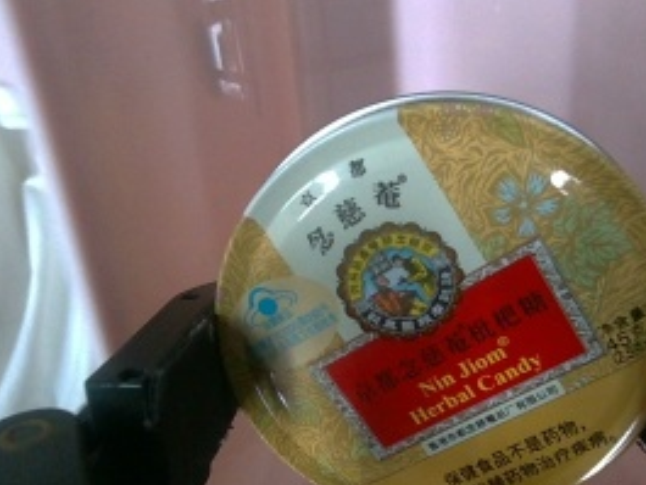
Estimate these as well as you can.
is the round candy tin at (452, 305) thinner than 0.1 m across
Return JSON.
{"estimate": true}

